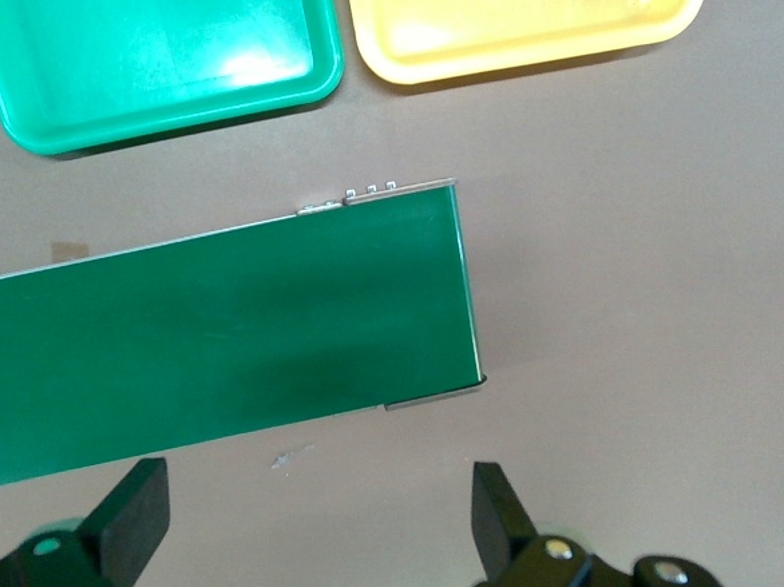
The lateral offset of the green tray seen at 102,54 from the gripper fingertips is 18.0 centimetres left.
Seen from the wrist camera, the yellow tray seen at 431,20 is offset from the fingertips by 6.9 centimetres right.
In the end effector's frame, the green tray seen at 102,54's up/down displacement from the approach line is 20.8 centimetres up.
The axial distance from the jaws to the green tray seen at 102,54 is 24.9 centimetres.
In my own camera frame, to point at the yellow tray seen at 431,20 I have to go up.
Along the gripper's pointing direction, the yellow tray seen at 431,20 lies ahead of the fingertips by 26.2 centimetres.
